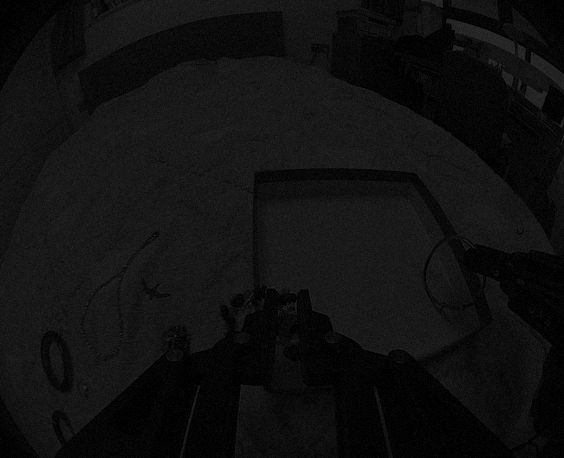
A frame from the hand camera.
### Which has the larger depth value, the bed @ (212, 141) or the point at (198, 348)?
the bed @ (212, 141)

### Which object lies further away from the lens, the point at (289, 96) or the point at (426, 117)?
the point at (426, 117)

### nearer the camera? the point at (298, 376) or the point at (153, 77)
the point at (298, 376)

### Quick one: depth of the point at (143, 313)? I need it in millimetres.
approx. 164 mm

